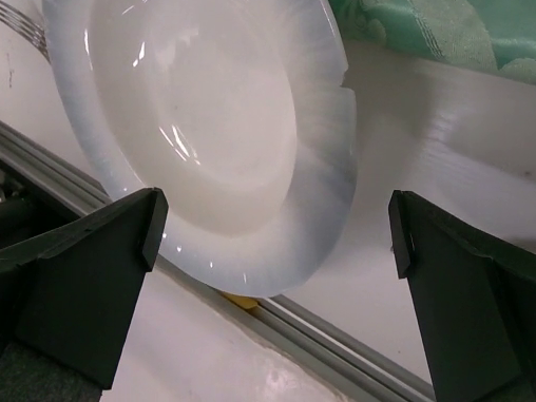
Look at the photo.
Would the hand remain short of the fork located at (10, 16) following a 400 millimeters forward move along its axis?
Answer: no
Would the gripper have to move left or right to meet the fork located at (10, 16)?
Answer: Left, no doubt.
